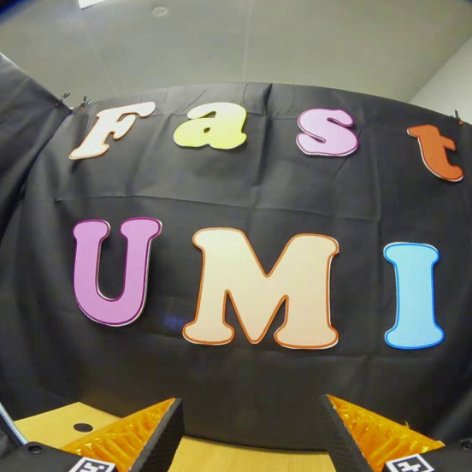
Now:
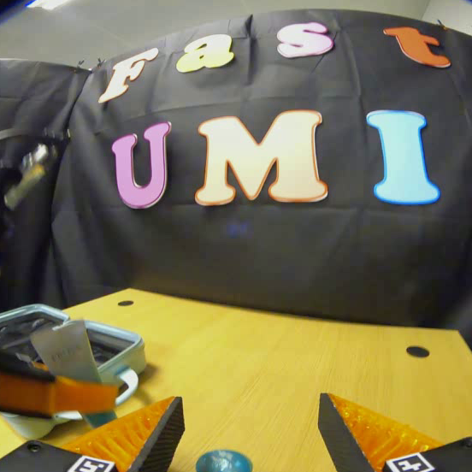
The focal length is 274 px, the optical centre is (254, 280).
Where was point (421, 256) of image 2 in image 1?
[418, 396]
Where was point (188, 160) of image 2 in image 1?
[176, 278]
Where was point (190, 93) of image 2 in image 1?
[185, 179]
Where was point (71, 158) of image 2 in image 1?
[20, 225]
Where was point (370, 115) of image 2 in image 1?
[388, 248]
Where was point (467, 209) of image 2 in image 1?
[462, 345]
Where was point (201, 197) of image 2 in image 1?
[190, 334]
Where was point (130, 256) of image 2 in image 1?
[81, 370]
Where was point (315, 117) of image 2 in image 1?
[332, 245]
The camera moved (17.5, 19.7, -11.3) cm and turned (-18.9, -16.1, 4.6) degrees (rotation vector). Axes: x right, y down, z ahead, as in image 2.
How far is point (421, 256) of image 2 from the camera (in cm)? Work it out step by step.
In image 1: (418, 396)
Lens distortion: too large to triangulate
Estimated depth ≈ 61.4 cm
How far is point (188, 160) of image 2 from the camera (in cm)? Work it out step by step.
In image 1: (176, 278)
Lens distortion: too large to triangulate
Estimated depth ≈ 74.2 cm
